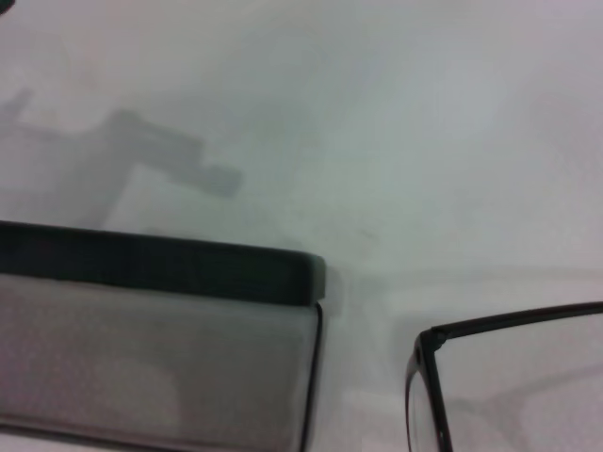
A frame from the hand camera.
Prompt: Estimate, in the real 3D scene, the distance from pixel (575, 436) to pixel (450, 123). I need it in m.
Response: 0.16 m

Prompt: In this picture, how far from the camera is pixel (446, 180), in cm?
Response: 29 cm

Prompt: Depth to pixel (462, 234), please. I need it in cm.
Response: 27 cm

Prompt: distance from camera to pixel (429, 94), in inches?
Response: 12 in

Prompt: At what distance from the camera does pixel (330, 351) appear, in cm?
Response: 25 cm

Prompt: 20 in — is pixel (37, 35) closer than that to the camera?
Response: yes

